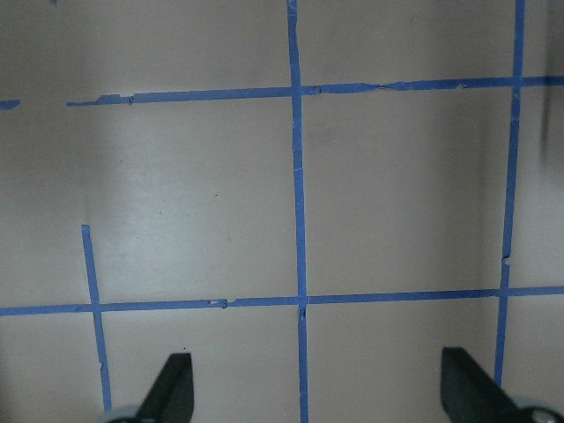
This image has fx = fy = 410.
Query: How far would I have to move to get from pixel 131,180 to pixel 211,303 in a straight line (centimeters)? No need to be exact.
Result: 17 cm.
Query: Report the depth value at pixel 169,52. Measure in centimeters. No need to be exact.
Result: 43 cm.
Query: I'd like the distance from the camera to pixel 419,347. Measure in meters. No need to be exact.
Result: 0.50 m.
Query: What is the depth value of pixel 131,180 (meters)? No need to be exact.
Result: 0.46 m.
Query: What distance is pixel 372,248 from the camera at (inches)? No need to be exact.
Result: 19 in.
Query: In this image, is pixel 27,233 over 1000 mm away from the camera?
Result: Nope.
